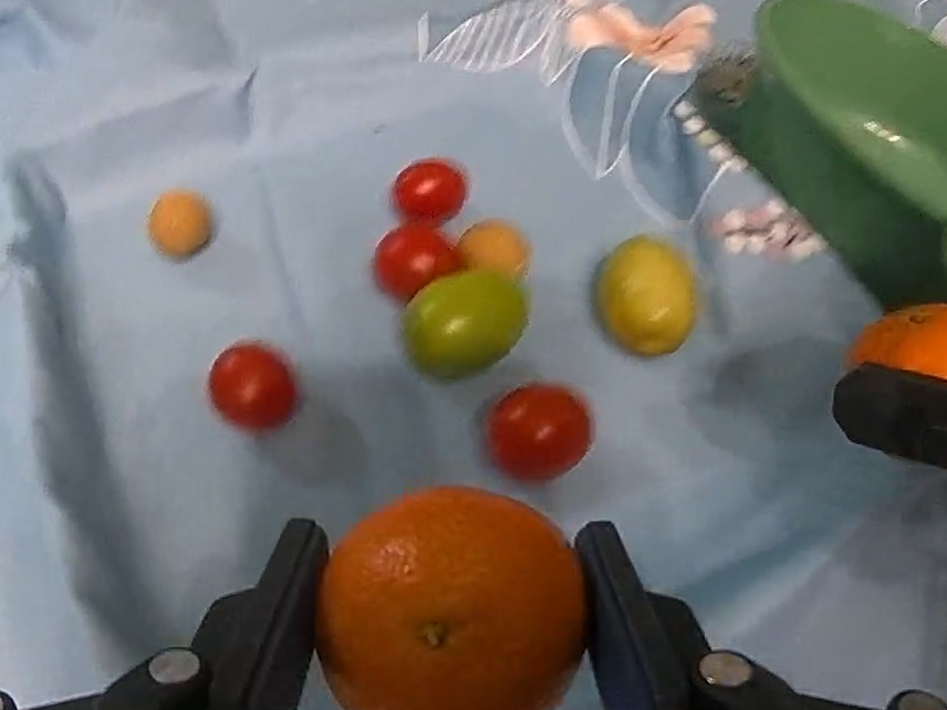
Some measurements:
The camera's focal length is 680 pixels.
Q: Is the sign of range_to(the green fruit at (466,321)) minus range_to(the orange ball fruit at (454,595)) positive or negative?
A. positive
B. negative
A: A
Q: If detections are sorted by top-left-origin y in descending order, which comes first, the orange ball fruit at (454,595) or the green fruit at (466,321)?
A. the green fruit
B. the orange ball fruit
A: B
